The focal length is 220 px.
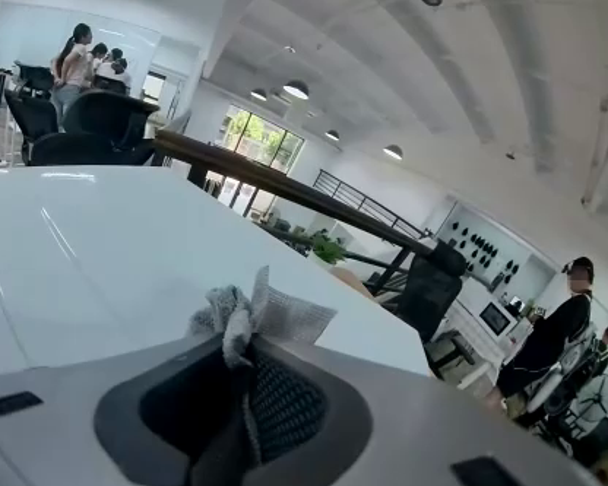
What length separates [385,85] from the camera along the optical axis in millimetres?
4405

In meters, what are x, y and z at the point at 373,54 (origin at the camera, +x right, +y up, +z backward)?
(1.571, 3.571, -3.561)

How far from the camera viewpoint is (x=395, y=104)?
5.059 metres

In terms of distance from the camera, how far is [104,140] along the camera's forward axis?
44.6cm

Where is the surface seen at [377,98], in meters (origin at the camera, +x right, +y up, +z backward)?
(2.038, 3.566, -5.066)

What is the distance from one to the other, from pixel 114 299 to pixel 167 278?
44 millimetres

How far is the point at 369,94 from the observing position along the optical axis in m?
4.978

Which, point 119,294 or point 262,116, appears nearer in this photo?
point 119,294

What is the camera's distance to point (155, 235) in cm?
16.4

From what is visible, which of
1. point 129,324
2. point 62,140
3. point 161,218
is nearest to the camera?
point 129,324

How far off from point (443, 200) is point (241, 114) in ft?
19.470

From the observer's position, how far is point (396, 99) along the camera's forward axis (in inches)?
190.04

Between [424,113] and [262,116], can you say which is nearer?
[424,113]

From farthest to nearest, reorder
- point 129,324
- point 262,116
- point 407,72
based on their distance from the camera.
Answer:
point 262,116, point 407,72, point 129,324

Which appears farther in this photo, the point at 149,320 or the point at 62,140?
the point at 62,140

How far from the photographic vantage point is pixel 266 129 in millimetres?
6073

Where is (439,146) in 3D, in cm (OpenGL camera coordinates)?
(366.0, 240.7, -539.6)

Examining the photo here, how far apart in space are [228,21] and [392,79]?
3.846 metres

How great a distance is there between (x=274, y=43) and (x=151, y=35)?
8.714 feet

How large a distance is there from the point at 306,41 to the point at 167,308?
5.381m

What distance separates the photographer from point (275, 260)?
25.0cm

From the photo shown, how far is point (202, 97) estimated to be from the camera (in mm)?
5033

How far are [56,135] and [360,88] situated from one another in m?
6.129
